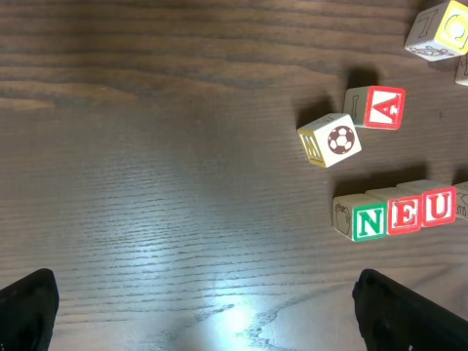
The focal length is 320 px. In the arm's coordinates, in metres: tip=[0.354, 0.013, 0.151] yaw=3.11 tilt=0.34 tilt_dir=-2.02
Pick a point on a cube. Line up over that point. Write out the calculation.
Cube: at (445, 28)
Spot straight below the gripper: (172, 189)
Offset right in the image ≈ 0.194 m
Offset up in the image ≈ 0.122 m
Image right, in the arm's axes = (cos(yaw), sin(yaw)) = (cos(3.11), sin(3.11)) = (-1.000, 0.032)
Image up, in the arm's axes = (-sin(yaw), cos(yaw)) = (-0.032, -1.000)
Move = offset right · image right + offset up · image up = 0.194 · (-1.000, 0.032) + 0.122 · (-0.032, -1.000) = (-0.198, -0.116) m
Goal = tip + move = (0.354, 0.013) + (-0.198, -0.116) = (0.156, -0.103) m
Length of the move = √((-0.198)² + (-0.116)²) = 0.229 m
Lined up to begin with (within 0.02 m)? 0.229 ≥ 0.02, so no
